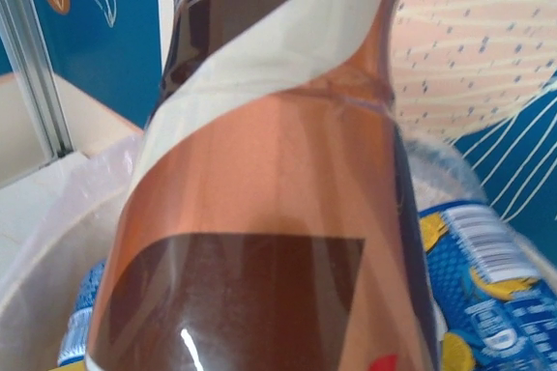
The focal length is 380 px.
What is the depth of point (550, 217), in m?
0.252
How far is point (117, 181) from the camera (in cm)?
18.7
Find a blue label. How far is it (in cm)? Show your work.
Location: (495, 299)
Endpoints: (446, 325), (547, 285)
Size in the image = sqrt((547 - 446)^2 + (325 - 285)^2) = 109 px
Actual size ≈ 3.7 cm
Depth = focal length * actual size / size in the image = 380 * 3.7 / 109 = 12.9 cm
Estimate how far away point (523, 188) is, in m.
0.252
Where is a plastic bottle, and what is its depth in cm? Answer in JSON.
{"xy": [261, 333], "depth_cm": 5.0}
